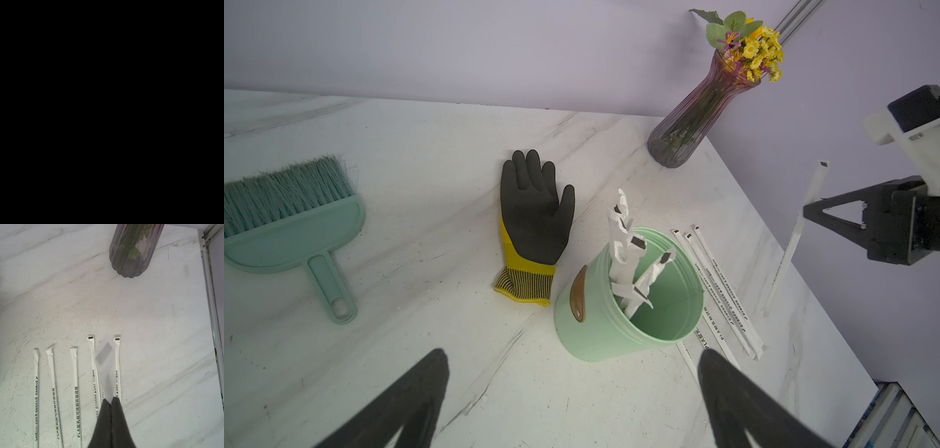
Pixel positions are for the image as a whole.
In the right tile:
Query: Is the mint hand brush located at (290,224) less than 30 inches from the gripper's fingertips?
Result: yes
